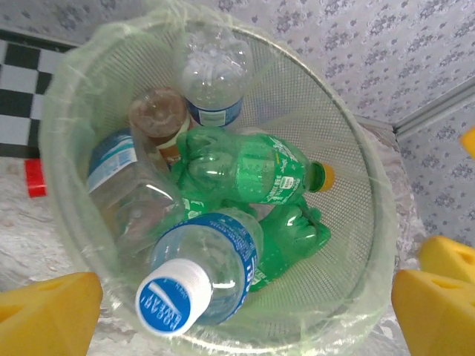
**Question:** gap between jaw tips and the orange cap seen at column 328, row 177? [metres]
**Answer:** 0.220 metres

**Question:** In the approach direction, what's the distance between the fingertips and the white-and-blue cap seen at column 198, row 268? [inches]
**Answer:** 1.7 inches

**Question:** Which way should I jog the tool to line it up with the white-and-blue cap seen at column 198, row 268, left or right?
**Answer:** left

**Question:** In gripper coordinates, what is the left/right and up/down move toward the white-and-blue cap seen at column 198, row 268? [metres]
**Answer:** left 0.023 metres and down 0.031 metres

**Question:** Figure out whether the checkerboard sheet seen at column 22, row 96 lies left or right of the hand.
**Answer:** left

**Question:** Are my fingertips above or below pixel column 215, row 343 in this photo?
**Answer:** above

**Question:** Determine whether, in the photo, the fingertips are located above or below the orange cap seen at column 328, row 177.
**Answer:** below

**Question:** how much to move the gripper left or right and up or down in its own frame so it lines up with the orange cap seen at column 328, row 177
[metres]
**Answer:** right 0.084 metres and down 0.053 metres

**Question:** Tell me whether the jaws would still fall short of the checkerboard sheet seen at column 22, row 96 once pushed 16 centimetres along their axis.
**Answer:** yes

